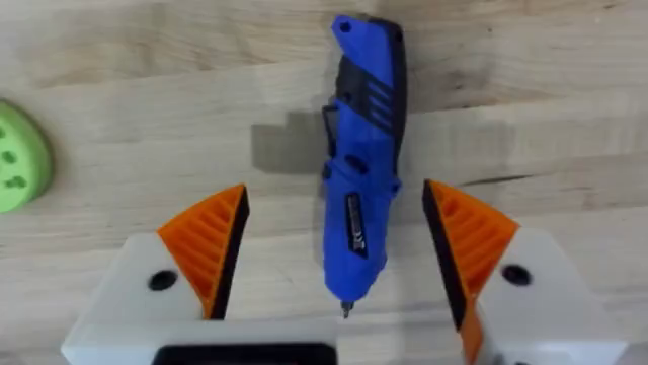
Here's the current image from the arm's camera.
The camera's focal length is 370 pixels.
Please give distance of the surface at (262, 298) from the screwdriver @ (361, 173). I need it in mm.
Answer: Around 162 millimeters, point to point.
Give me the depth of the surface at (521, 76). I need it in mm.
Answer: It's about 263 millimeters away.
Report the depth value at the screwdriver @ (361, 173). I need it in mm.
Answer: 247 millimeters.
